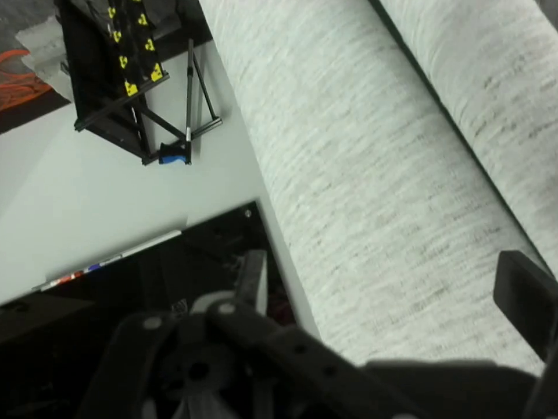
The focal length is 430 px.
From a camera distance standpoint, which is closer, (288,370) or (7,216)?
(288,370)

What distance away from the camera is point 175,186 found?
1829mm

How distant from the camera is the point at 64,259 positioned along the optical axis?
6.196 ft

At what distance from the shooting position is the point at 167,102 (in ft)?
6.452

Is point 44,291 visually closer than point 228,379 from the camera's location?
No

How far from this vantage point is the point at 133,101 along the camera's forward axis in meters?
1.537

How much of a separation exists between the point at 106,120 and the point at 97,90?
134 millimetres

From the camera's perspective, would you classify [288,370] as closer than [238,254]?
Yes

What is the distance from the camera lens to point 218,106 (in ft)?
6.175

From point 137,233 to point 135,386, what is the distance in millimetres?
1821

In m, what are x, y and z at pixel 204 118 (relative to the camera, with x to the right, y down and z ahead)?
(-0.326, -0.399, 1.884)

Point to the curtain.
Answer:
[364,163]

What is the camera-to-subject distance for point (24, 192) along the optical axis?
6.807ft

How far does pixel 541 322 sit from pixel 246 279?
0.298 ft

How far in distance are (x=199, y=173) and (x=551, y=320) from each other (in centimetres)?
175.4

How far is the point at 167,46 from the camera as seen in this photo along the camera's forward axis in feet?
6.794

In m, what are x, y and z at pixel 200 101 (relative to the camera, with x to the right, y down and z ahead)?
(-0.347, -0.482, 1.917)

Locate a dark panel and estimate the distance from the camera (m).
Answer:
(78, 326), 1.776 m

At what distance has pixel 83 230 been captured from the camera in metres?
1.905
